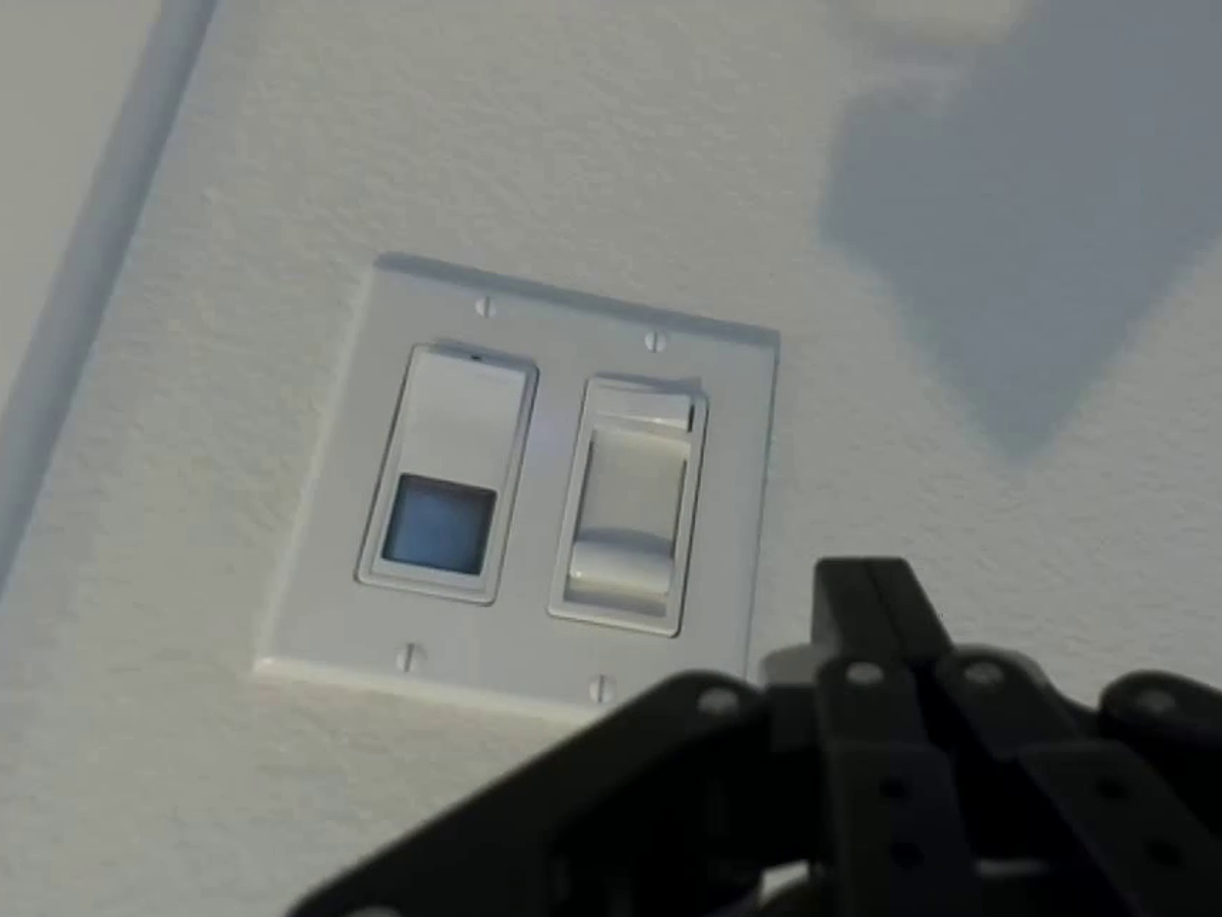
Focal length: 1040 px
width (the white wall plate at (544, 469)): 11.5cm
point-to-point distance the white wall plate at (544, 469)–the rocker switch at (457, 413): 2.7cm
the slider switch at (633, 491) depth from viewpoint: 27.0cm
